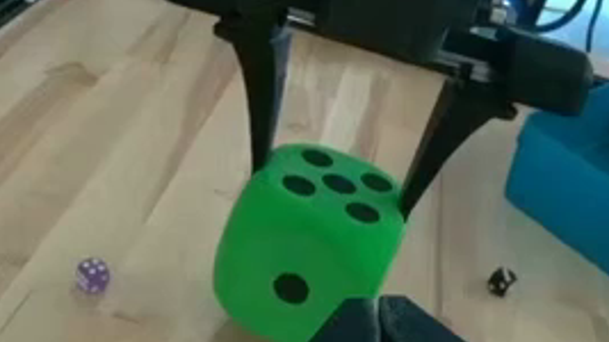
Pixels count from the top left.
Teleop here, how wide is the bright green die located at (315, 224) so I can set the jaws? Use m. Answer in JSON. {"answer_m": 0.077}
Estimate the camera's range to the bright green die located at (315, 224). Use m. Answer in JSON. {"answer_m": 0.334}
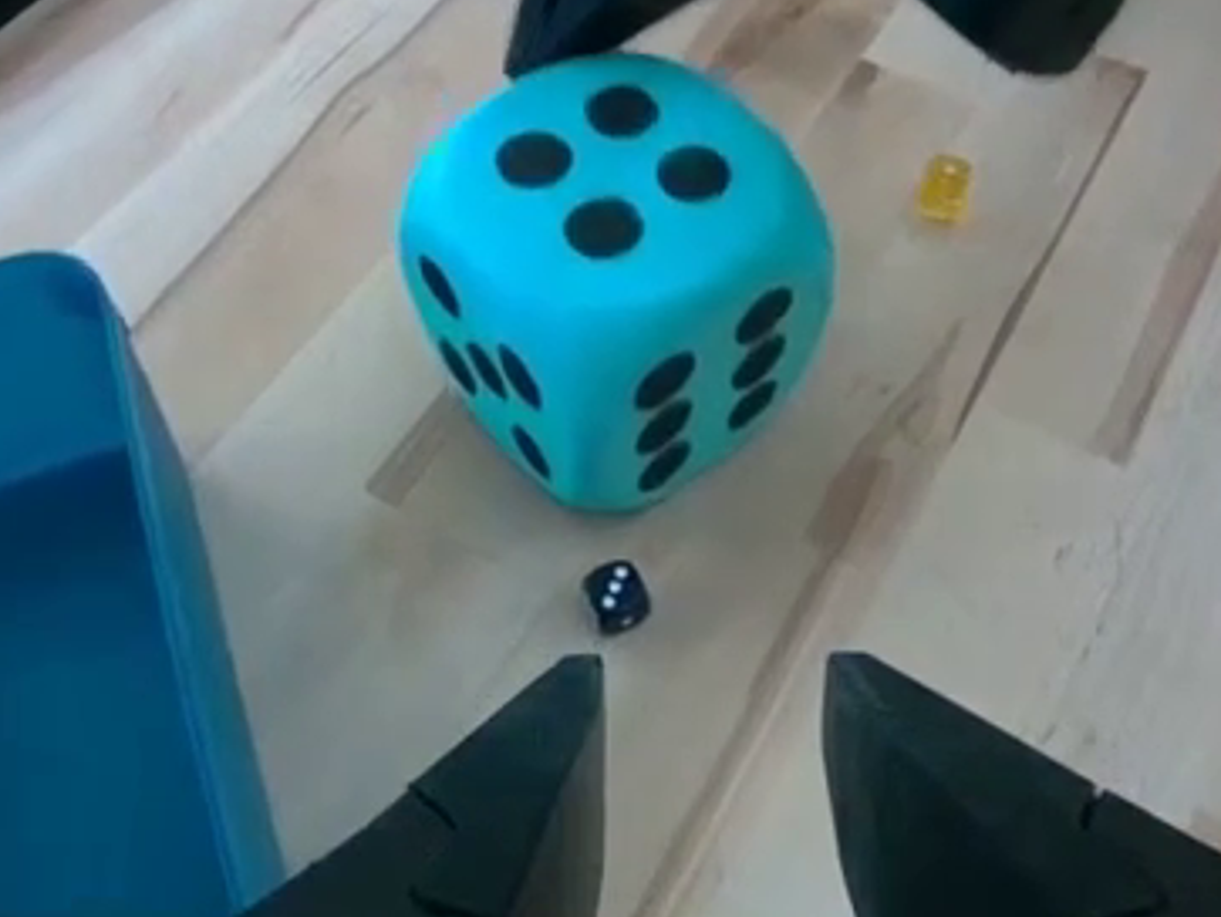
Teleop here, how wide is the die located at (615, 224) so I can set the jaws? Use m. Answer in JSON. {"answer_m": 0.095}
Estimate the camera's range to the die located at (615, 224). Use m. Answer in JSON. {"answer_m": 0.235}
